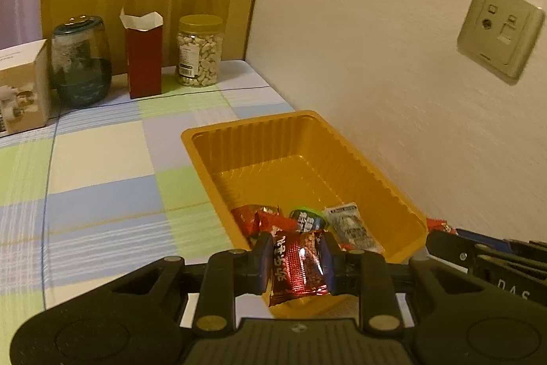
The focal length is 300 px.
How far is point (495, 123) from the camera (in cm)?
26.9
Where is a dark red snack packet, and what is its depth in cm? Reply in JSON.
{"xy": [296, 268], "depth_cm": 13.6}
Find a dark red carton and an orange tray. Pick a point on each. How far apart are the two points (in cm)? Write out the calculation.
Dark red carton: at (143, 57), depth ≈ 46.2 cm
Orange tray: at (235, 142), depth ≈ 39.8 cm
Offset across the image ≈ 25.6 cm
Depth offset = 46.2 - 39.8 = 6.4 cm
Distance = √(offset across the image² + depth offset²) = √(25.6² + 6.4²) = 26.4 cm
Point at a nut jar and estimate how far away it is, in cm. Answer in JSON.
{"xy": [198, 50], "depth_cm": 52.9}
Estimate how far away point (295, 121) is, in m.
0.44
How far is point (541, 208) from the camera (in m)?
0.23
